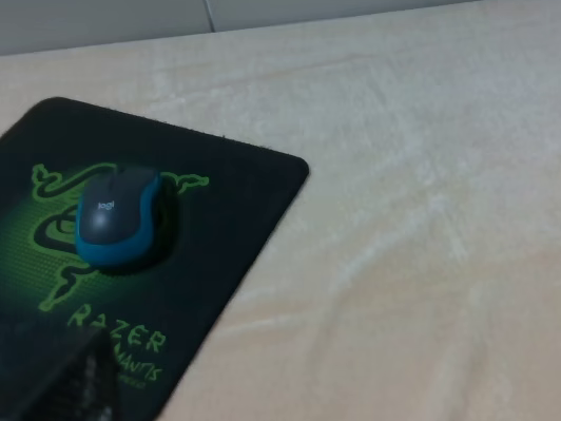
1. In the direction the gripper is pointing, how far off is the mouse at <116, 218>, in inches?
12.5
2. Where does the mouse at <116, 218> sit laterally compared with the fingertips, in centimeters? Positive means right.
-15.9
